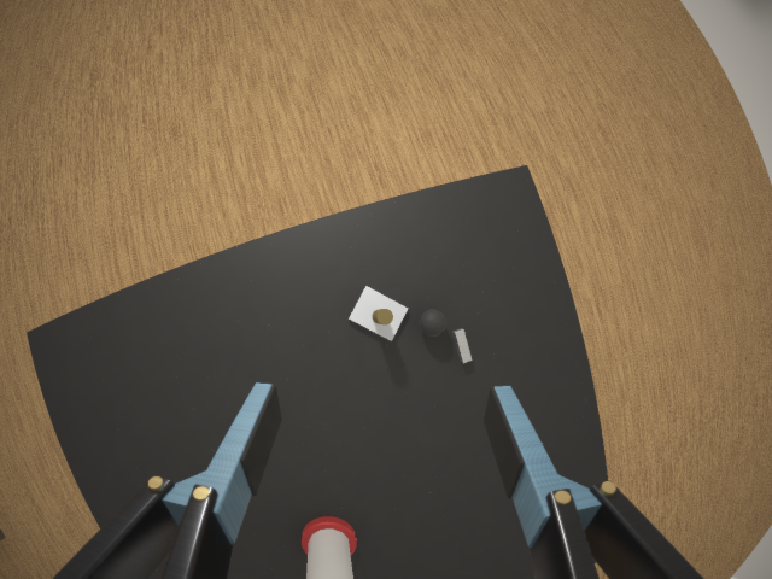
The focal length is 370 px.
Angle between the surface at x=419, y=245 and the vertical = 90 degrees
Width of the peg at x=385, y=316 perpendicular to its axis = 22mm
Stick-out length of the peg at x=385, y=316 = 55mm
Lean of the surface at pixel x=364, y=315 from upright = 90 degrees
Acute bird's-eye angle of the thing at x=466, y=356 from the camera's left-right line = 74 degrees
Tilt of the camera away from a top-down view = 10 degrees
